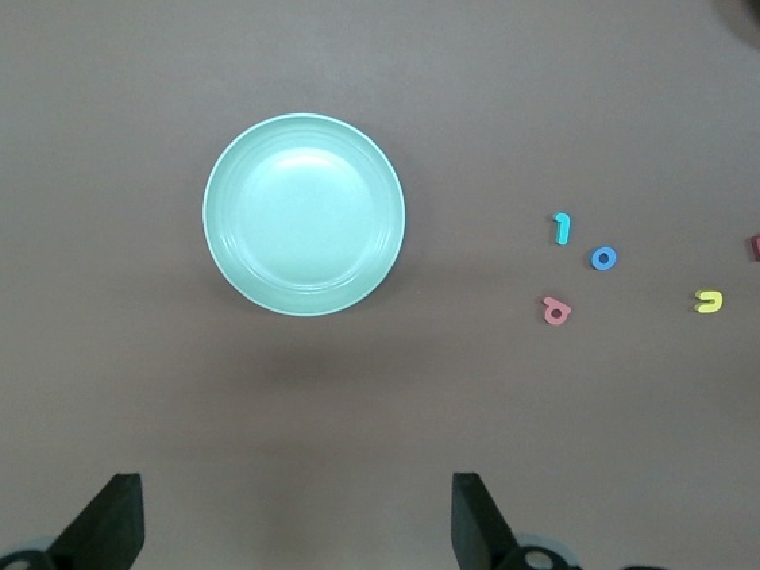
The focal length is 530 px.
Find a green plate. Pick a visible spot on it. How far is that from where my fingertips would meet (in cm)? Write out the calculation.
Where the fingertips would meet: pixel (299, 484), depth ≈ 16.4 cm
Green plate: pixel (303, 210), depth ≈ 53.0 cm
Forward = object depth − fingertip depth = 53.0 − 16.4 = 36.6 cm
Right of the fingertips ≈ -1.9 cm
Down from the fingertips ≈ -14.0 cm
Distance = √(forward² + right² + down²) = √(36.6² + (-1.9)² + (-14.0)²) = 39.2 cm
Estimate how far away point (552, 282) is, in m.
0.55
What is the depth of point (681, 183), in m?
0.53
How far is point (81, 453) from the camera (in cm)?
59.9
